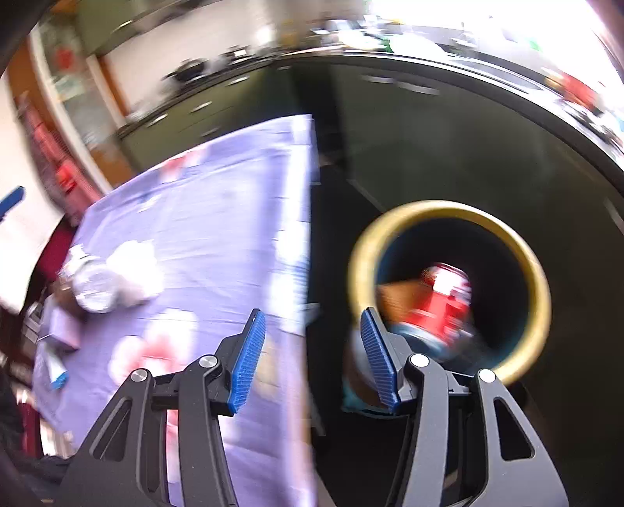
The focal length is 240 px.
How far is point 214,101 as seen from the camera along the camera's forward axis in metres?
1.380

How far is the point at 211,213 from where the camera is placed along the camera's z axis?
28.9cm

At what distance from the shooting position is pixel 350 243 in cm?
108.3

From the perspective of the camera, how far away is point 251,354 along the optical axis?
93mm

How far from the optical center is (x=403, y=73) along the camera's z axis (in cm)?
48.8

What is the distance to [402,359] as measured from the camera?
0.079m

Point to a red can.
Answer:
(441, 308)

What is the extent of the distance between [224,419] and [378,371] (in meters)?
0.128

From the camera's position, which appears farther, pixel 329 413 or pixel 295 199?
pixel 329 413

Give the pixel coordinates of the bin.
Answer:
(542, 289)

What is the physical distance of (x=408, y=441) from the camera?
4.7 centimetres

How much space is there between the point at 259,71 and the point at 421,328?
6.137ft

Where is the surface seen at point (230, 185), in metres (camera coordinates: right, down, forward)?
(-0.112, -0.103, 0.320)

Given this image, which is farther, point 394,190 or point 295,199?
point 394,190

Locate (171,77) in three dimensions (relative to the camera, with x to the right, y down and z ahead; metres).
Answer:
(-1.096, -1.433, 1.274)

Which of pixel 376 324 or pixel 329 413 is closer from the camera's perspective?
pixel 376 324

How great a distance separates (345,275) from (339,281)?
4.0 cm

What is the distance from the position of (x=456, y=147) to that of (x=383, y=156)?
39.9 cm

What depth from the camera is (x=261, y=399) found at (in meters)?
0.142
